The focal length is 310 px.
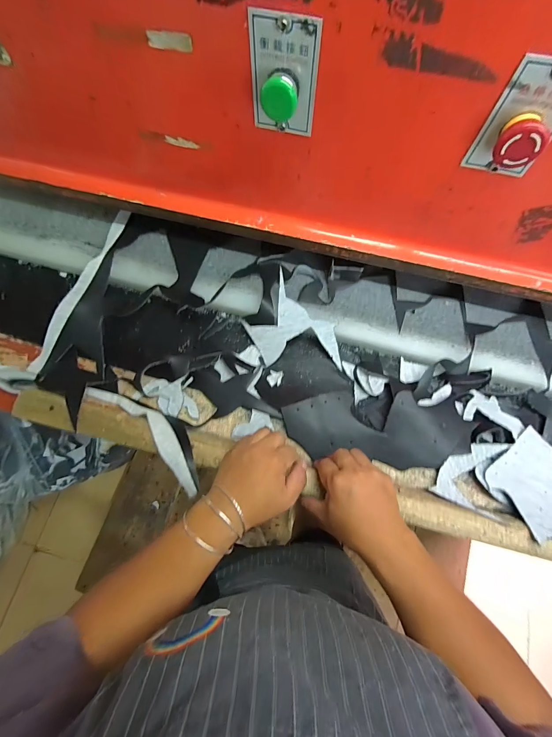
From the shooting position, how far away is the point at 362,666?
0.208m

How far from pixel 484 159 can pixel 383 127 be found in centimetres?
10.2

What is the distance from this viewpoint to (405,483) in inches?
16.83

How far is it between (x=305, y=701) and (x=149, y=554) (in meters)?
0.194

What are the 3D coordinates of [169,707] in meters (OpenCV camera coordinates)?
(-0.058, 0.185, 0.172)

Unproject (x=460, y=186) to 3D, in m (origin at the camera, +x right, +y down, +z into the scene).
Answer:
(0.200, -0.196, 0.340)

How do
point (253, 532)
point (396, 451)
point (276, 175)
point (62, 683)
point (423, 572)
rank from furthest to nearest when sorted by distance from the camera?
point (253, 532) > point (396, 451) > point (276, 175) > point (423, 572) > point (62, 683)

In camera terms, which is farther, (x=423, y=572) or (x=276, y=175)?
(x=276, y=175)

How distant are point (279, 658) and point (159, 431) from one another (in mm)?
272

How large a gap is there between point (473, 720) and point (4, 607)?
5.465 ft

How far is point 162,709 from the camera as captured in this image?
0.561ft

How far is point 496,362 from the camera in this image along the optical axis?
0.457m

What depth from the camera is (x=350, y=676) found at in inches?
7.88

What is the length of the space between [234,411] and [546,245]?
1.470 feet

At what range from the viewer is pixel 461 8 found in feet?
0.718

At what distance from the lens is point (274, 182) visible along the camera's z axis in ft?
1.296

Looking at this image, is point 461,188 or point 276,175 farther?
point 276,175

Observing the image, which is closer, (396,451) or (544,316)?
(396,451)

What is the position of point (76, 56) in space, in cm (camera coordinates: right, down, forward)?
(-19.8, -31.0, 31.3)

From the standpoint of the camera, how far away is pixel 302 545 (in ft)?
2.109

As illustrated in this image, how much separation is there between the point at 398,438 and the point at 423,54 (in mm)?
396

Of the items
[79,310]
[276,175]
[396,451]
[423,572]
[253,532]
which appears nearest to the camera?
[423,572]

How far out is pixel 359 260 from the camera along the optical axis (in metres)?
0.447
